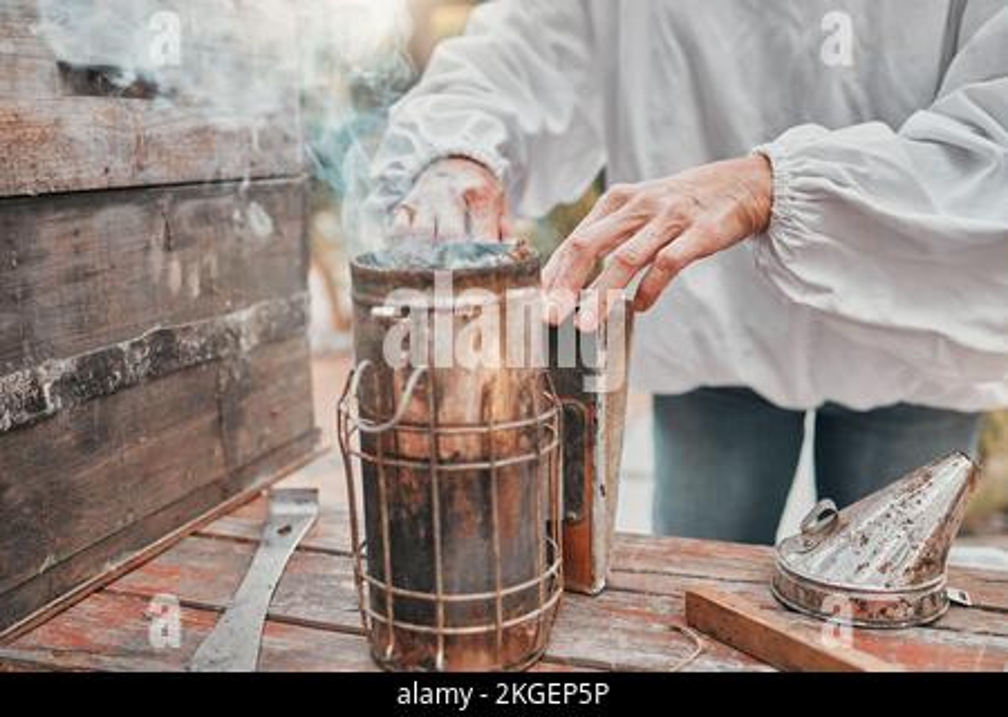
**Question:** The metal smoker nozzle — how wide is it in reality?
**Answer:** 0.10 metres

**Question:** Distance between the metal smoker nozzle near (879, 552) and the dark trousers near (764, 453) please
**Answer:** 0.43 metres

